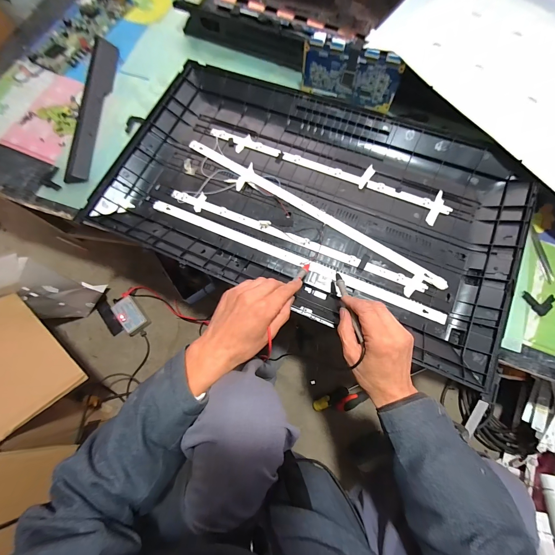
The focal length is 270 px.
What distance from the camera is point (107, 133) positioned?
22.15 inches

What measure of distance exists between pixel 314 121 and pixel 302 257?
0.290m

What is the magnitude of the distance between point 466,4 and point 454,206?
0.488 meters

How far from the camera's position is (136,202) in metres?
0.524

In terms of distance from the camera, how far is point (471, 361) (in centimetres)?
40.0

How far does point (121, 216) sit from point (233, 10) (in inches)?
20.31

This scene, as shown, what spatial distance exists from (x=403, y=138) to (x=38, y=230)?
3.195 feet

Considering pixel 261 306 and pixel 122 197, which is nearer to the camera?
pixel 261 306

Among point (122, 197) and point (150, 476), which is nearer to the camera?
point (150, 476)

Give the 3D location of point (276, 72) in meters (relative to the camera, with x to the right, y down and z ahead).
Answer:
(-0.002, -0.475, 0.619)

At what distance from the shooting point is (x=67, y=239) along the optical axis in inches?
30.93

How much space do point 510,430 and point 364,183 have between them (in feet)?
2.226

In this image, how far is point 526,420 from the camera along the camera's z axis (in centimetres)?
57.3

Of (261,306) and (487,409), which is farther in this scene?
(487,409)

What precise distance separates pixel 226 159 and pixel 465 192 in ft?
1.511

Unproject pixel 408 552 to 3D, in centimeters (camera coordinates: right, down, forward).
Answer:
(16.8, 35.3, 34.4)

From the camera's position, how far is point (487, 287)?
17.03 inches

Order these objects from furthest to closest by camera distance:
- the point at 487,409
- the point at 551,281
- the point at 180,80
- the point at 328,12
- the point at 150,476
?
the point at 328,12
the point at 487,409
the point at 180,80
the point at 551,281
the point at 150,476

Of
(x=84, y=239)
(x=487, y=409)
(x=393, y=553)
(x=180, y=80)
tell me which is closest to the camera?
(x=393, y=553)

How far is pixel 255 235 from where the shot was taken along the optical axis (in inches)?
19.53

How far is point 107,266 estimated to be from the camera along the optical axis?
2.633ft

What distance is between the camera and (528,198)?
1.478ft

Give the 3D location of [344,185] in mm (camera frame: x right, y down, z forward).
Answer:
(128, -177, 514)
